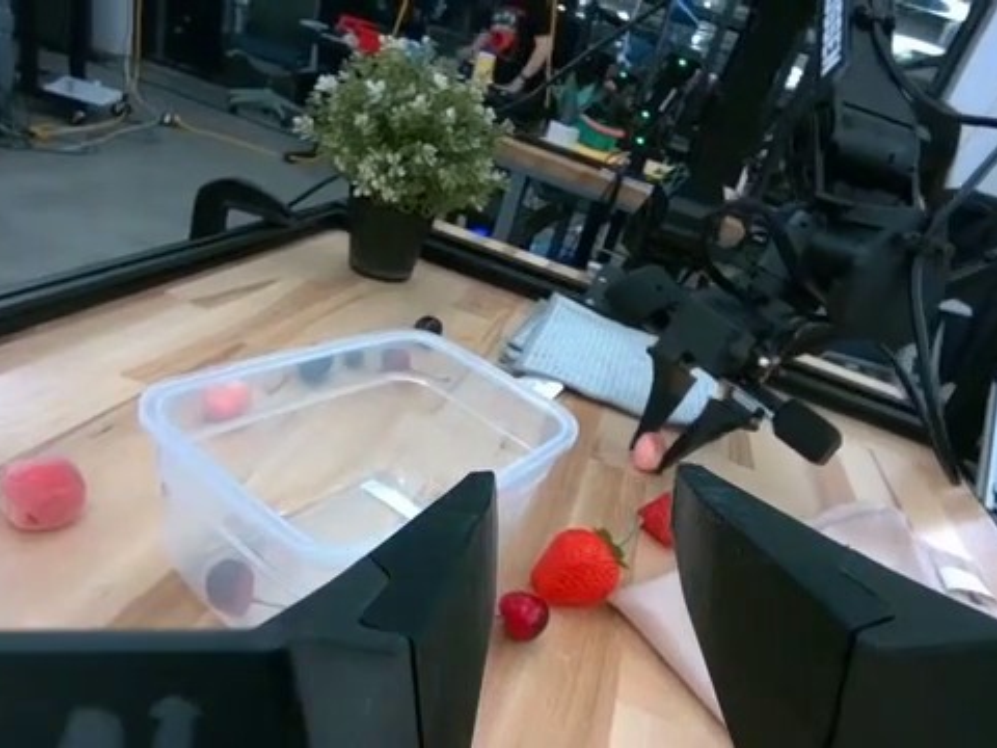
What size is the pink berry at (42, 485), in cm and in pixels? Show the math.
Real span ~ 2.9 cm
Opposite edges: (40, 460), (48, 528)
Span in the image = sqrt((48 - 40)**2 + (528 - 460)**2) = 68 px
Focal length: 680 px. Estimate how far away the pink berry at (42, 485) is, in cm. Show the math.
Depth = focal length * real span / span in the image = 680 * 2.9 / 68 = 29.0 cm
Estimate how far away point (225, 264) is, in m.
0.59
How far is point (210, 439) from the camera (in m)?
0.28
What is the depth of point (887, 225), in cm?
37.8
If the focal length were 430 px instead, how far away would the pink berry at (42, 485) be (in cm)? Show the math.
Depth = focal length * real span / span in the image = 430 * 2.9 / 68 = 18.3 cm
